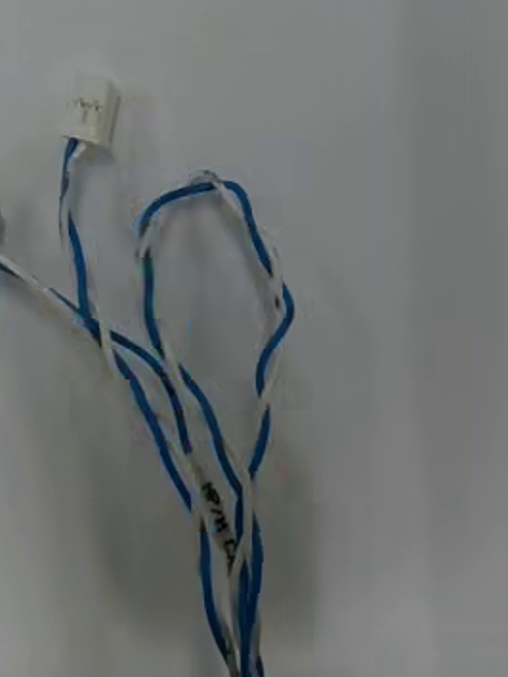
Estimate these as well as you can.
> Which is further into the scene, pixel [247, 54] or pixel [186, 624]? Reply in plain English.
Pixel [186, 624] is deeper.
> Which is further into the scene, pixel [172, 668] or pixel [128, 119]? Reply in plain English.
Pixel [172, 668] is deeper.
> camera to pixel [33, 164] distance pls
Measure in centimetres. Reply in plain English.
10 cm from the camera.
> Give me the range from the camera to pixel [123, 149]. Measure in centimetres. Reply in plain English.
10 cm from the camera.
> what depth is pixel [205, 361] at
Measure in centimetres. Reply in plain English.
Around 11 cm.
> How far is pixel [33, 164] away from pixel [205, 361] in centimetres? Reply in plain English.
Looks like 3 cm.
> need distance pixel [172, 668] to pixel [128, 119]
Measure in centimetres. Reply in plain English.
Roughly 8 cm in a straight line.
